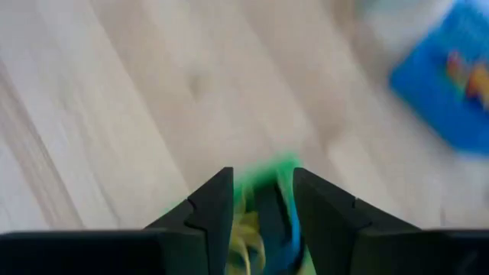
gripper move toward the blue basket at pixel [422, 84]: right: 17.5 cm, up: 1.7 cm, forward: 16.3 cm
